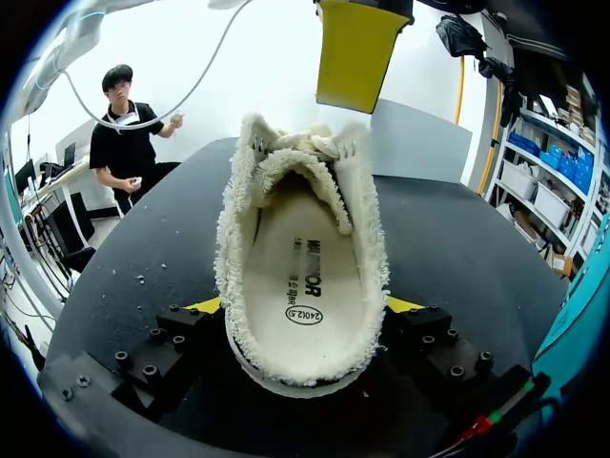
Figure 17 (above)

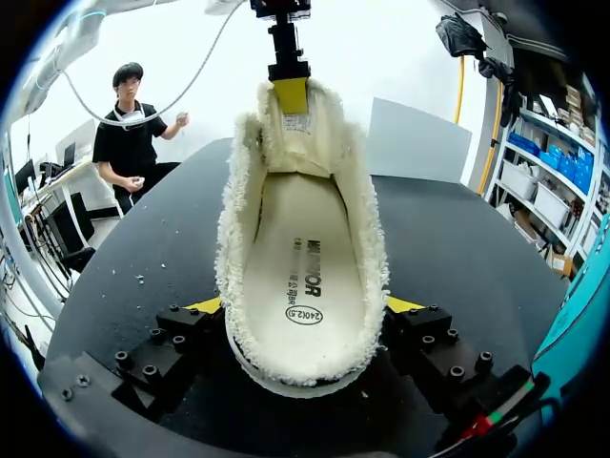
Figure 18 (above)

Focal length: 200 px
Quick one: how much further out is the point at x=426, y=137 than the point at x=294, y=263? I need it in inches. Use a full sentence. Subtracting the depth of the point at x=294, y=263 from that of the point at x=426, y=137 gives 7.6 inches.
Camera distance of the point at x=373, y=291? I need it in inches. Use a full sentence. Judging by eye, the point at x=373, y=291 is 3.1 inches from the camera.
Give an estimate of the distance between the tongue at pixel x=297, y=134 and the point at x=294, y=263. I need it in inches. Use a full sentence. The Euclidean distance from the tongue at pixel x=297, y=134 to the point at x=294, y=263 measures 4.4 inches.
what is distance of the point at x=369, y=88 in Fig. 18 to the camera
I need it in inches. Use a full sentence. Along the camera's viewing axis, the point at x=369, y=88 in Fig. 18 is 43.6 inches out.
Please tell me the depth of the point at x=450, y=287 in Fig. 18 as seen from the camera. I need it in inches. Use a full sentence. The image puts the point at x=450, y=287 in Fig. 18 at a depth of 5.2 inches.
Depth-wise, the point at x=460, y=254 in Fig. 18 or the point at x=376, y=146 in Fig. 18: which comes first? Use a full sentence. In the comparison between the point at x=460, y=254 in Fig. 18 and the point at x=376, y=146 in Fig. 18, the closer to the camera is the point at x=460, y=254 in Fig. 18.
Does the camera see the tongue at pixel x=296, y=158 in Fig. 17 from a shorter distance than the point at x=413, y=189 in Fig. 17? Yes
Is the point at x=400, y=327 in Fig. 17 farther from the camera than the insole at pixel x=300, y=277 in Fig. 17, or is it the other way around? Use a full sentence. As for the point at x=400, y=327 in Fig. 17 and the insole at pixel x=300, y=277 in Fig. 17, the farther away is the insole at pixel x=300, y=277 in Fig. 17.
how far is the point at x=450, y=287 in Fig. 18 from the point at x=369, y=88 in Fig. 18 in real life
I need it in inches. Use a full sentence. The straight-line distance between the point at x=369, y=88 in Fig. 18 and the point at x=450, y=287 in Fig. 18 is 56.6 inches.
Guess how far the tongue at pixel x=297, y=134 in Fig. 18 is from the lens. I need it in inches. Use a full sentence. Looking through the camera, the tongue at pixel x=297, y=134 in Fig. 18 is about 6.3 inches away.
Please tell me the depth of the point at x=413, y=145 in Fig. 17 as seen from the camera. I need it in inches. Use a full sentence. The point at x=413, y=145 in Fig. 17 lies at roughly 12.5 inches from the camera.
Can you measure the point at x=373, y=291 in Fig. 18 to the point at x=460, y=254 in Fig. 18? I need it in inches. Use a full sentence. The direct distance between the point at x=373, y=291 in Fig. 18 and the point at x=460, y=254 in Fig. 18 works out to 6.6 inches.
